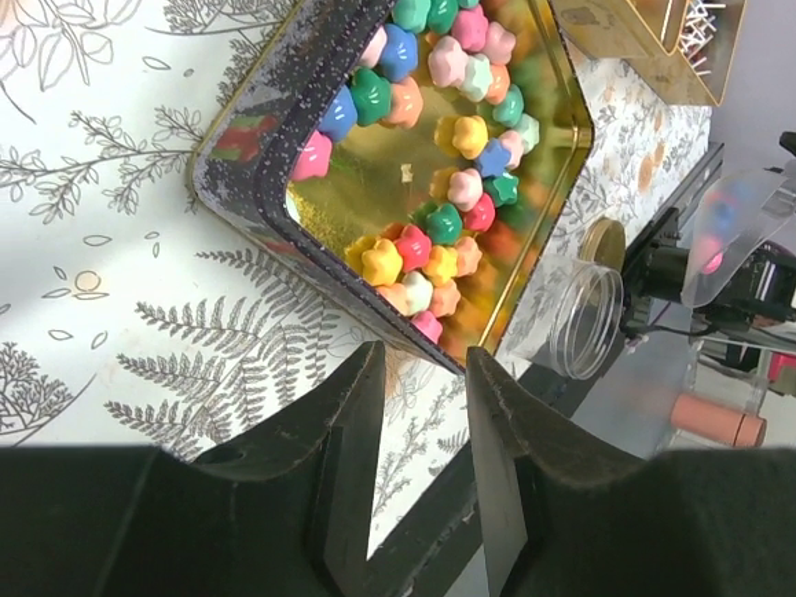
(1) How close are the fingertips to the square gold tin at pixel (x=382, y=168), distance-wise? Answer in a sentence.
Solution: The square gold tin at pixel (x=382, y=168) is 5.6 in away.
